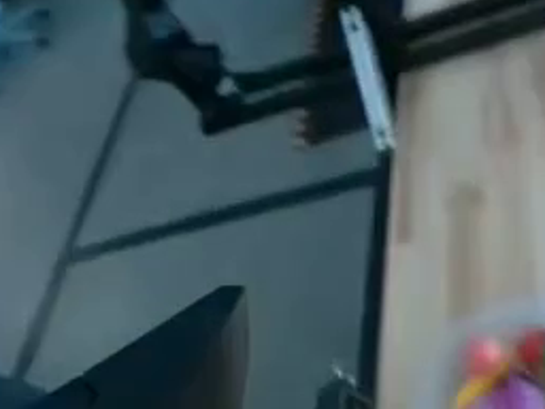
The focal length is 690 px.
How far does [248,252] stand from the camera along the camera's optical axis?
205.9cm

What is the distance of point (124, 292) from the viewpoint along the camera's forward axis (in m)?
2.273

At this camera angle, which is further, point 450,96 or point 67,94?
point 67,94

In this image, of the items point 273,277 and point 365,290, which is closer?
point 365,290

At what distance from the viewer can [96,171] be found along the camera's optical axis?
9.301 feet

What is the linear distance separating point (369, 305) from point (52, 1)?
4206mm

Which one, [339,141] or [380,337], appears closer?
[380,337]

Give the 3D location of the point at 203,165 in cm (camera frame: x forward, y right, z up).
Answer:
(246.0, -23.0, 13.7)

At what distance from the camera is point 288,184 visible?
2.141 m

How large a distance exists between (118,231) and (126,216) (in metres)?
0.064

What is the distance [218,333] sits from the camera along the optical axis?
88 millimetres

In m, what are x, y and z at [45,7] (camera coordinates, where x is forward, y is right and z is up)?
(4.329, -1.327, 1.172)

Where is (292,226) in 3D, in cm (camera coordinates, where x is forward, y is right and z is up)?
(201.4, 6.4, -6.4)

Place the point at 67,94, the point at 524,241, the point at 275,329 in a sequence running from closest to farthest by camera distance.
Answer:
the point at 524,241 → the point at 275,329 → the point at 67,94

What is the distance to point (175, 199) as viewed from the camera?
243.0 centimetres

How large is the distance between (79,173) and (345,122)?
2252mm

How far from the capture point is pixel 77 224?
2.679m

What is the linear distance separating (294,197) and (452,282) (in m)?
1.499

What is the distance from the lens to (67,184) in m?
2.903

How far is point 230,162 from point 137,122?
68.3cm

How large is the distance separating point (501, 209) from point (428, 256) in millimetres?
79

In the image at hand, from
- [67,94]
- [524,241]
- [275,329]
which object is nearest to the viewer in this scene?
[524,241]

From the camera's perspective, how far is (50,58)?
381.9 cm
